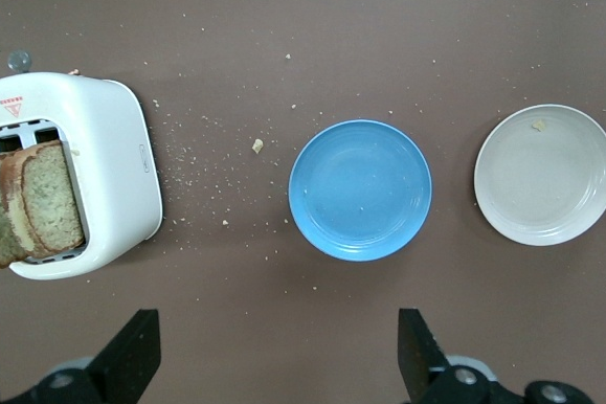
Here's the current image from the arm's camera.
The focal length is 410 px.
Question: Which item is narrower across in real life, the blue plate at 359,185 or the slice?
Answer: the slice

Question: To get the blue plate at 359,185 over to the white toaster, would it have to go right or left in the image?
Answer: left

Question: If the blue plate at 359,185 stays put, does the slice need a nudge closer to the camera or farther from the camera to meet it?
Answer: farther

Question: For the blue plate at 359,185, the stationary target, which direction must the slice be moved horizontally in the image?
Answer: right

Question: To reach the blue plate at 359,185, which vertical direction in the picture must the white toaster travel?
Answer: down

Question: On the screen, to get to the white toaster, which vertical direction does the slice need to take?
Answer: up

